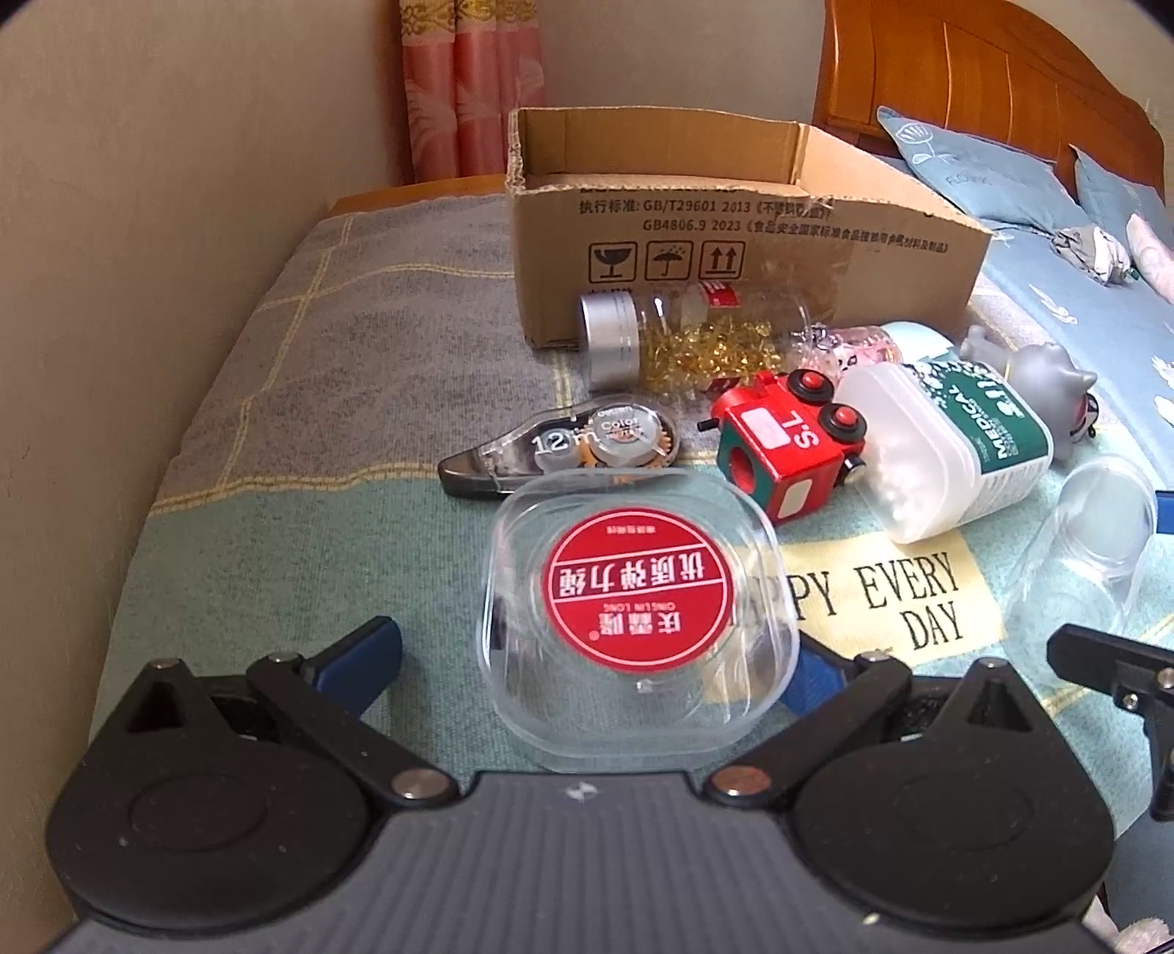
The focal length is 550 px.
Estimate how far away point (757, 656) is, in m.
0.112
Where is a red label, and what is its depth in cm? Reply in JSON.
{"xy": [637, 591], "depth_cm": 12.2}
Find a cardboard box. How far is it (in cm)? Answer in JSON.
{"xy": [625, 197], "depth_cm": 19.0}
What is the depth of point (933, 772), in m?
0.053
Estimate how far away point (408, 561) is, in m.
0.172
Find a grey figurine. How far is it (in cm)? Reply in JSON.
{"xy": [1041, 372], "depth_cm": 17.9}
